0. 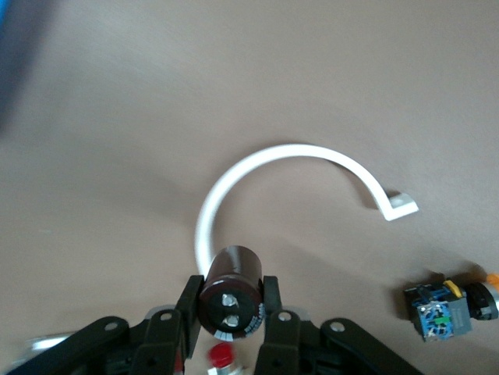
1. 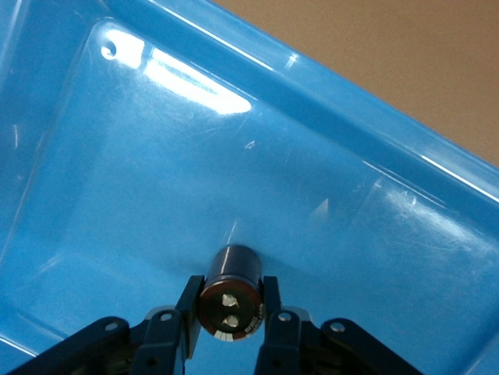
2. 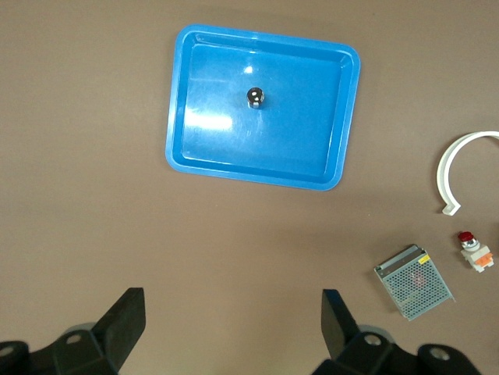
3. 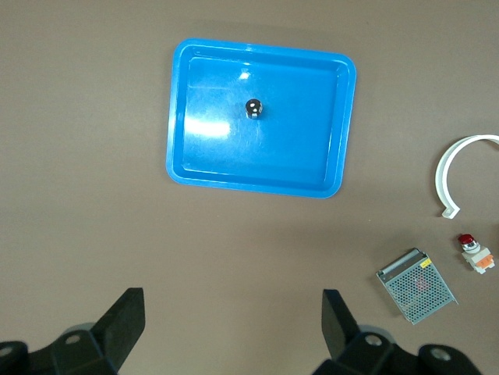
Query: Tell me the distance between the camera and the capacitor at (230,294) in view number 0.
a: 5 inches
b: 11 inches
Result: a
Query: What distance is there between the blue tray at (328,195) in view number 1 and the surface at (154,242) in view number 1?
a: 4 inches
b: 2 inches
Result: a
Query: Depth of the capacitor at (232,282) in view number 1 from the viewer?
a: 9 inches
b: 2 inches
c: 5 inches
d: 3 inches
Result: c
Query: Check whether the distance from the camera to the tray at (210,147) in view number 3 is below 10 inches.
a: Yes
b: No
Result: b
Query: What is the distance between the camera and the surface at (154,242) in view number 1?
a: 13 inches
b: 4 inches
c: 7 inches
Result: c
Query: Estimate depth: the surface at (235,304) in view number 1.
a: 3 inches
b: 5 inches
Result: b
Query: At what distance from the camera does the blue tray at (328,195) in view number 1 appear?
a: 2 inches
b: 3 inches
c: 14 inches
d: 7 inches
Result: d
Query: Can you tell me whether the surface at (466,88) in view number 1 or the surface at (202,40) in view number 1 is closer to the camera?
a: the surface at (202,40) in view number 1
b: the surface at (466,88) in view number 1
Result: a
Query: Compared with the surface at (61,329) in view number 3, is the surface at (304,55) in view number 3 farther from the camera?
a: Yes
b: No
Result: b
